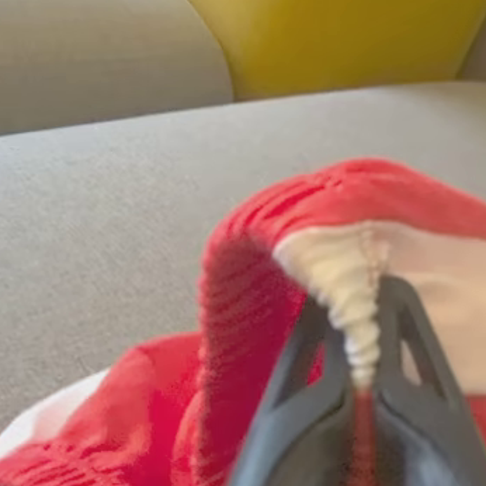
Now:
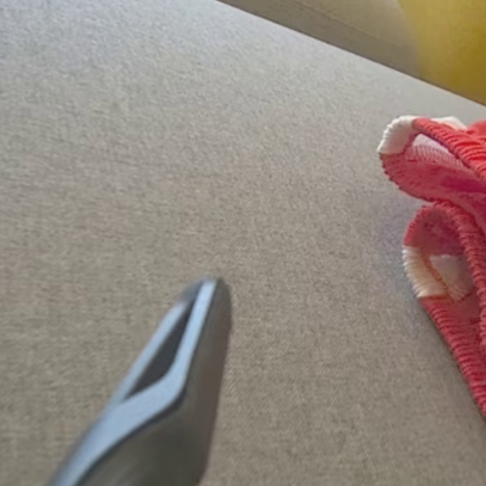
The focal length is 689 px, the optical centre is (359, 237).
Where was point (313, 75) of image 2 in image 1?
[91, 227]
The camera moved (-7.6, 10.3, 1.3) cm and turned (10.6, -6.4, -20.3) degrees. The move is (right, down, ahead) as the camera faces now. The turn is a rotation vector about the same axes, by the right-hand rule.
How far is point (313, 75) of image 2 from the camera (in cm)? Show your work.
Same point in image 1: (91, 227)
Lens distortion: small
Without the rotation = (91, 227) rotated by (-10.6, 6.4, 20.3) degrees = (172, 274)
Disparity in y = 274 - 75 = 199 px
Pixels from centre = 274 - 237 = 37 px
Depth = (focal length * move down - pixels from centre * move ahead) / disparity = (689 * 10.3 - 37 * 1.3) / 199 = (7096.7 - 48.1) / 199 = 7048.6 / 199 = 35.4 cm
